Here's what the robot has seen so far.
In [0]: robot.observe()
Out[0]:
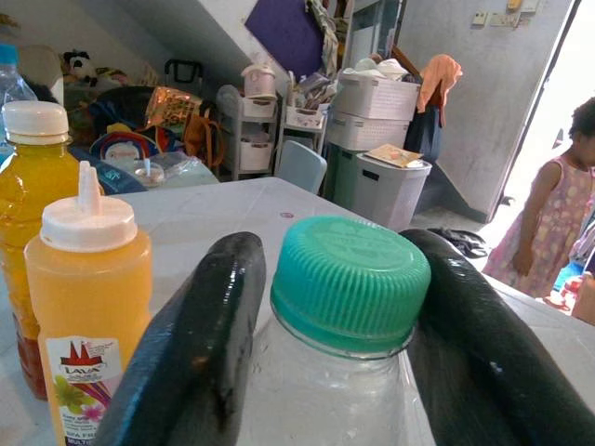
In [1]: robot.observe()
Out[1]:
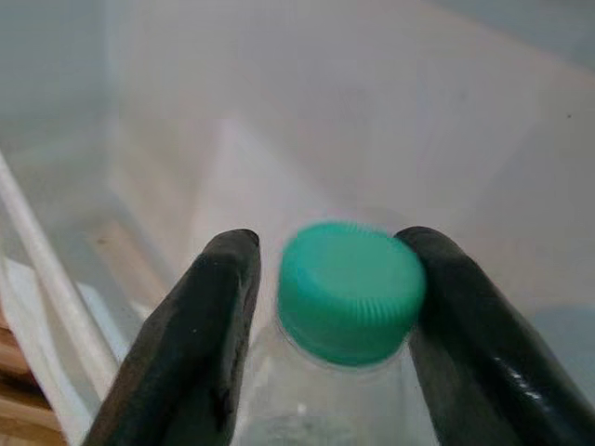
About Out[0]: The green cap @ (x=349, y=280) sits 6.8 cm from the camera.
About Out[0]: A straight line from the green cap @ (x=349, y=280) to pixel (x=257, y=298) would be 2.1 cm long.
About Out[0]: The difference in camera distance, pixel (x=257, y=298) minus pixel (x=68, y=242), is -8.1 cm.
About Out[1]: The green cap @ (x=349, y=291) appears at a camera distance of 7.3 cm.
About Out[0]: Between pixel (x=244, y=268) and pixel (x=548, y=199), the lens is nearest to pixel (x=244, y=268).
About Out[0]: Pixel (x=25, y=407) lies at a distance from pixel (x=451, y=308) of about 30.7 cm.
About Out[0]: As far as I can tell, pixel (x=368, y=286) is 6.8 cm from the camera.
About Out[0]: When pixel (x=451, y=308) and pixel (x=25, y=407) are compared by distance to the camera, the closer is pixel (x=451, y=308).
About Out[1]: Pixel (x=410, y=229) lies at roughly 9.2 cm from the camera.
